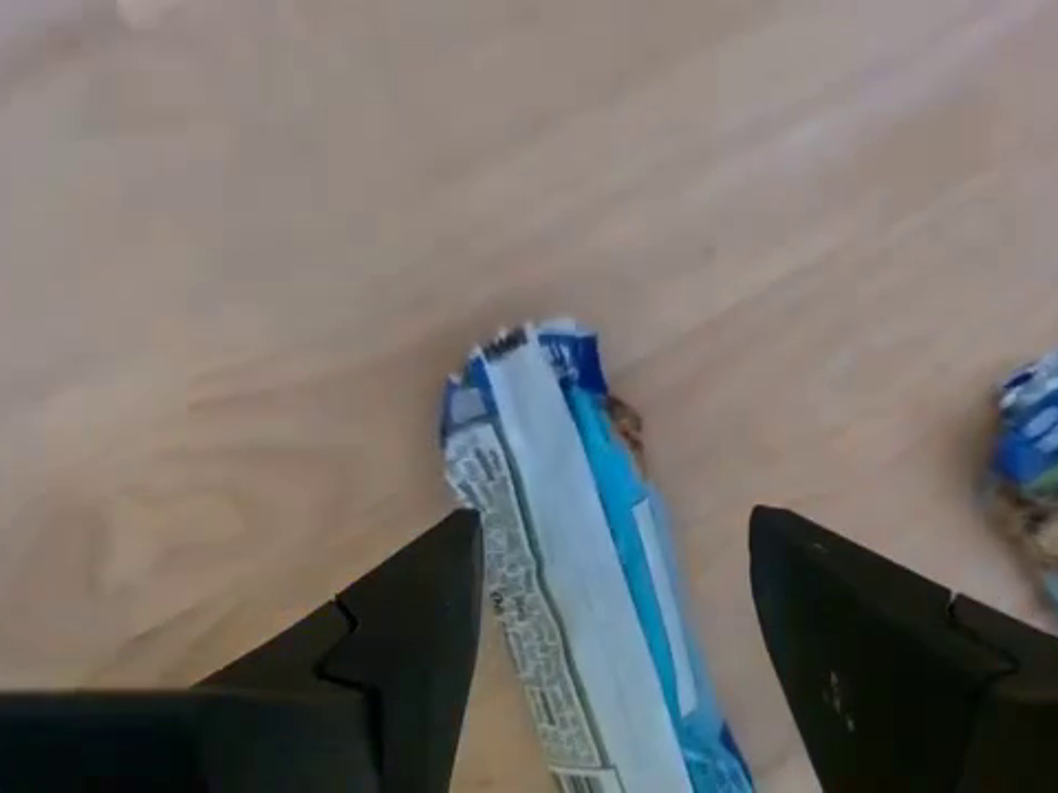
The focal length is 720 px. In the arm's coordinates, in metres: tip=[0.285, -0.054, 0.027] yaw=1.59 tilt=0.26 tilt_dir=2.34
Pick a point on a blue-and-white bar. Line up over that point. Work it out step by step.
Blue-and-white bar: pixel (574, 553)
Spot straight below the gripper: (573, 481)
Gap right in the image ≈ 0.001 m
Gap up in the image ≈ -0.016 m
Image right, in the arm's axes = (cos(yaw), sin(yaw)) = (cos(1.59), sin(1.59)) = (-0.019, 1.000)
Image up, in the arm's axes = (-sin(yaw), cos(yaw)) = (-1.000, -0.019)
Move = gap right · image right + gap up · image up = 0.001 · (-0.019, 1.000) + (-0.016) · (-1.000, -0.019) = (0.016, 0.001) m
Goal = tip + move = (0.285, -0.054) + (0.016, 0.001) = (0.301, -0.053) m
Length of the move = √(0.016² + 0.001²) = 0.016 m
Lined up before moving (within 0.02 m)? 0.016 < 0.02, so yes
